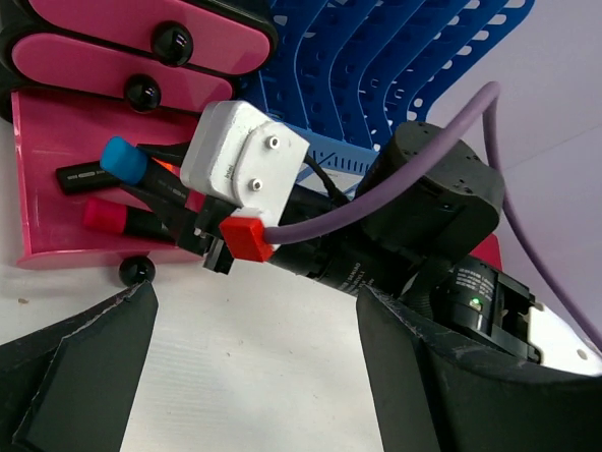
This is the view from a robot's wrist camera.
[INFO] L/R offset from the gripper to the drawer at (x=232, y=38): left by 2.5 cm
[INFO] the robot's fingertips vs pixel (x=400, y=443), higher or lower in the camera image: higher
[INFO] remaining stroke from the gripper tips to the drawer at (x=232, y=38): 24.0 cm
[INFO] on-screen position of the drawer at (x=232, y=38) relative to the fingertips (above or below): above
